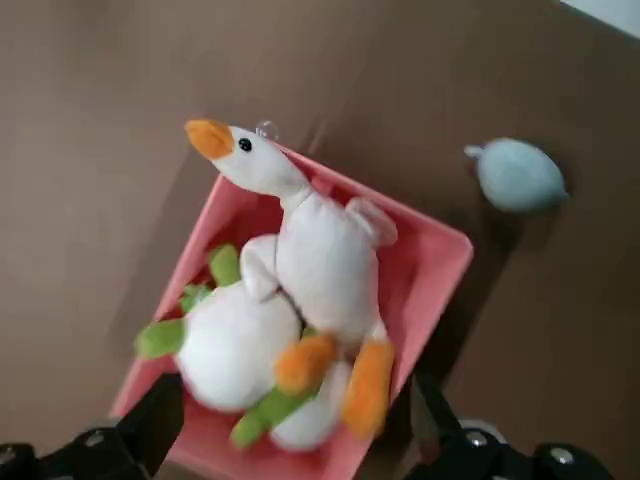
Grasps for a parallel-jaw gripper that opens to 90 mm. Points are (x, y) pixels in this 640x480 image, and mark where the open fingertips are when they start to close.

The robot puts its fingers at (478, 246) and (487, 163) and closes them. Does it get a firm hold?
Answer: No

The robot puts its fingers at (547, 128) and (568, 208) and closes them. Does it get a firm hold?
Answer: No

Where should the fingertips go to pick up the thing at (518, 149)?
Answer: [[475, 190], [553, 156]]

